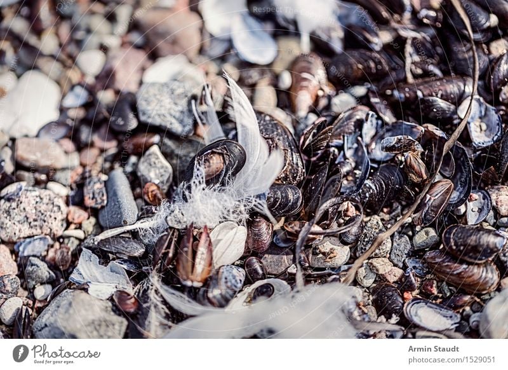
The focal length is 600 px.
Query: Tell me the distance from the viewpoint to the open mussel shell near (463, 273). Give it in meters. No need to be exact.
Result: 0.31 m
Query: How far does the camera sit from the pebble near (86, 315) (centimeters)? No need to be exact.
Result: 31 cm
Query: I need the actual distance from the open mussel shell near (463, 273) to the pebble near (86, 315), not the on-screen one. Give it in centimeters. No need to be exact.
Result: 19 cm
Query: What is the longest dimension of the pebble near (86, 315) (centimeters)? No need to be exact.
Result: 5 cm
